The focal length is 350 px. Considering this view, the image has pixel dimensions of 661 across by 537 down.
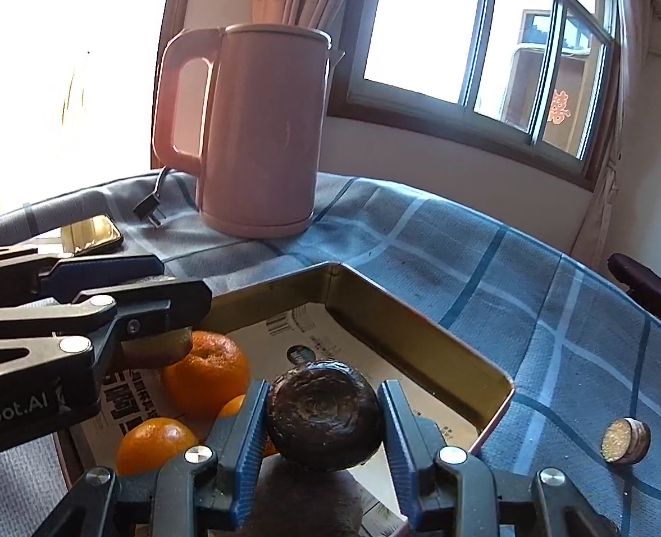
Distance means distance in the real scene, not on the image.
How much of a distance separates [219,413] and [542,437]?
20.1cm

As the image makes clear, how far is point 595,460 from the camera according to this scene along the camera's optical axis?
0.534ft

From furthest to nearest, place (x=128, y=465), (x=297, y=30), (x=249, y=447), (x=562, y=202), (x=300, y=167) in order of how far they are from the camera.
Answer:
(x=562, y=202)
(x=300, y=167)
(x=297, y=30)
(x=128, y=465)
(x=249, y=447)

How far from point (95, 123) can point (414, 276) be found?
1.132 m

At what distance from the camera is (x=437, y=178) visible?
133.1 centimetres

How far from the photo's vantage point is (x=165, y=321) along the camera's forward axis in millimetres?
106

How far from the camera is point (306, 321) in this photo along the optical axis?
9.67 inches

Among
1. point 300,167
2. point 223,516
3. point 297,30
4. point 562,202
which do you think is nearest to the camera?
point 223,516

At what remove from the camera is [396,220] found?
1.285 feet

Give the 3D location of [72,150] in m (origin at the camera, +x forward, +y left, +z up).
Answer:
(0.963, 0.948, 0.465)

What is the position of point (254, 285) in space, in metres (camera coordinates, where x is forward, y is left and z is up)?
(0.203, 0.046, -0.010)

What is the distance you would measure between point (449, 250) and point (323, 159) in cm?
87.4

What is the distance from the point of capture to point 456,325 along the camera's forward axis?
0.919 ft

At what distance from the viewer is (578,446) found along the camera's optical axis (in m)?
0.171

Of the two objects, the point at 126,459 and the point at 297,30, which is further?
the point at 297,30

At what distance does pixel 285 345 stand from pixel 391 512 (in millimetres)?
127

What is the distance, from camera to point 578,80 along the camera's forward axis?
57.29 inches

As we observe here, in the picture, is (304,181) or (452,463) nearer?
(452,463)

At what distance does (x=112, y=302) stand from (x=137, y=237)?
276 millimetres

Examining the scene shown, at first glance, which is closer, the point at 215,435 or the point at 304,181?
the point at 215,435

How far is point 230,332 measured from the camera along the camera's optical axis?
8.27 inches

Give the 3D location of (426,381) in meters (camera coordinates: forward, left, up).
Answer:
(0.209, -0.063, -0.072)

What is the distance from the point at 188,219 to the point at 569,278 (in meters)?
0.436
